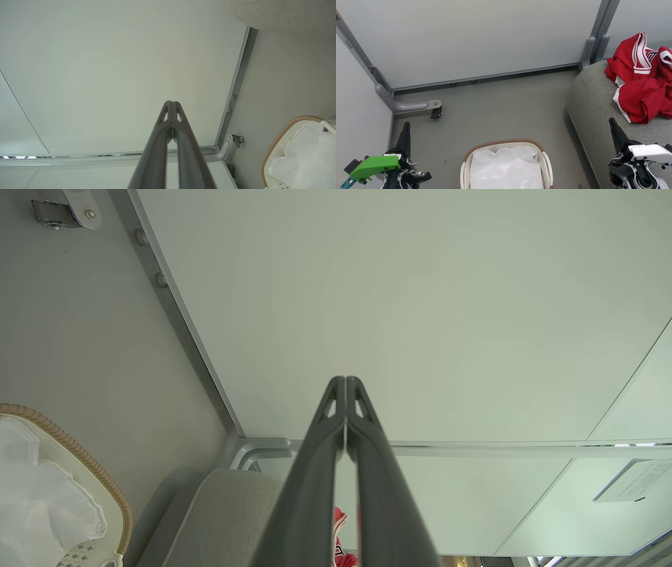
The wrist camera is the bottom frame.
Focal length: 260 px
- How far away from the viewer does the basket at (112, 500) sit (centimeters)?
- 37.0 cm
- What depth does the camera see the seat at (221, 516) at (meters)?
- 0.576 m
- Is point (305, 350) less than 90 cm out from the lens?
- Yes
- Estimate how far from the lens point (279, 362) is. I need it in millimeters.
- 691 mm
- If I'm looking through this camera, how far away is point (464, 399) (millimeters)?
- 725 mm
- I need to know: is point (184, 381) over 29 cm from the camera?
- Yes
